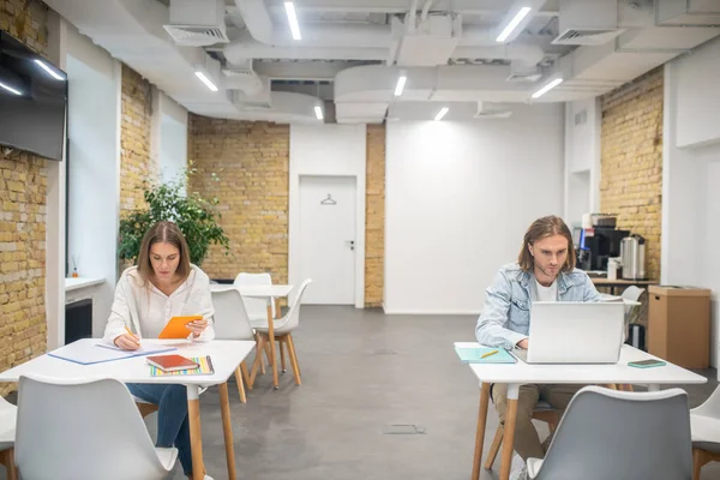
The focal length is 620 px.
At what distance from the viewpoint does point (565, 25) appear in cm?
523

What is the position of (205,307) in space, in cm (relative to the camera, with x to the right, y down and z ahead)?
(-82, 36, 327)

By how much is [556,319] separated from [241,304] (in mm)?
2684

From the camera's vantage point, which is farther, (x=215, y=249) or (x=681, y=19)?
(x=215, y=249)

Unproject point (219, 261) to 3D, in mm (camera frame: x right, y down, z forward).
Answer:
(-2297, 342, 10070)

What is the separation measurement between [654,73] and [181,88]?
18.0ft

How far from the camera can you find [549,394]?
2.92 metres

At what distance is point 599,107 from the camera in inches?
330

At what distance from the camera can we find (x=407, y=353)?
21.8ft

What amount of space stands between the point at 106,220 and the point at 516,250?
5958mm

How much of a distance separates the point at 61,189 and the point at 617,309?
4495mm

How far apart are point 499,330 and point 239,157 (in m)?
7.78

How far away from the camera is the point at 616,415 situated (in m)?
1.92

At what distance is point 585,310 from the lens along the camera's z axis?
8.16ft

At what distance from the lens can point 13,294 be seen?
4633 millimetres

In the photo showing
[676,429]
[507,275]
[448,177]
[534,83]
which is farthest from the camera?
[448,177]

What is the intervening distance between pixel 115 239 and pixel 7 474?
437 cm

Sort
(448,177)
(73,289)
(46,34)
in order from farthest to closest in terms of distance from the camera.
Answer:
1. (448,177)
2. (73,289)
3. (46,34)

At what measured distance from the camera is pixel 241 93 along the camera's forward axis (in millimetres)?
8602

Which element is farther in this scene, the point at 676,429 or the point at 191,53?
the point at 191,53

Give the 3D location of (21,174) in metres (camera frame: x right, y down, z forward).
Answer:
(-2.57, -0.50, 4.68)

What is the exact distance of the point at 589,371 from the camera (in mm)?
2545

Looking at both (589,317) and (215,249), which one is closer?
(589,317)
